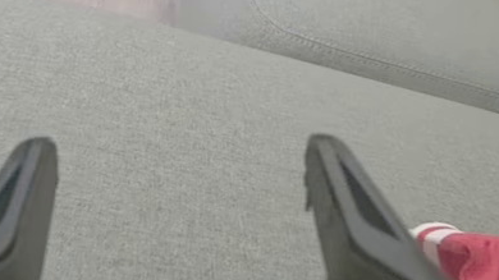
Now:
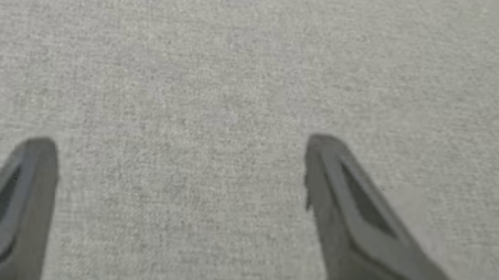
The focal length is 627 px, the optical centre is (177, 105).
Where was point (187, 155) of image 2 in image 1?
[259, 265]
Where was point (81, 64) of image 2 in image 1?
[183, 191]
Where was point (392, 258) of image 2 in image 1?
on the gripper
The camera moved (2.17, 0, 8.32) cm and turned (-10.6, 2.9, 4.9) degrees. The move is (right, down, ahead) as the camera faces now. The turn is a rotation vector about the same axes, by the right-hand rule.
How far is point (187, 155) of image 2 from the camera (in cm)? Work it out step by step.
Match in image 1: (259, 265)
Lens distortion: small
With the camera's turn undone = (259, 265) rotated by (10.6, -2.9, -4.9) degrees = (233, 139)
Shift in x = 233 - 187 = 46 px
Pixels from centre = 233 - 177 = 56 px
Depth = (focal length * move right - pixels from centre * move ahead) / shift = (627 * 2.17 - 56 * 8.32) / 46 = (1360.59 - 465.92) / 46 = 894.67 / 46 = 19.4 cm
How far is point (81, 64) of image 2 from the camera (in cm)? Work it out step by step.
Match in image 1: (183, 191)
Lens distortion: small
With the camera's turn undone = (183, 191) rotated by (10.6, -2.9, -4.9) degrees = (154, 75)
Shift in x = 154 - 81 = 73 px
Pixels from centre = 154 - 177 = -23 px
Depth = (focal length * move right - pixels from centre * move ahead) / shift = (627 * 2.17 - (-23) * 8.32) / 73 = (1360.59 - (-191.36)) / 73 = 1551.95 / 73 = 21.3 cm
